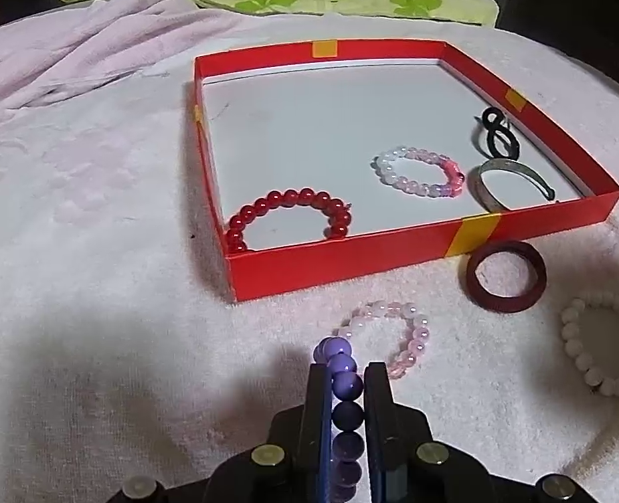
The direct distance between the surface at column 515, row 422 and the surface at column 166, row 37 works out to 551 mm.
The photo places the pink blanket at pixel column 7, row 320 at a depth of 180 mm.
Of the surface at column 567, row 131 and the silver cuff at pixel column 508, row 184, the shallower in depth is the silver cuff at pixel column 508, row 184.
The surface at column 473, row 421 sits 152 mm from the camera.
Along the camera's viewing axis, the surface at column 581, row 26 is 795 mm out.
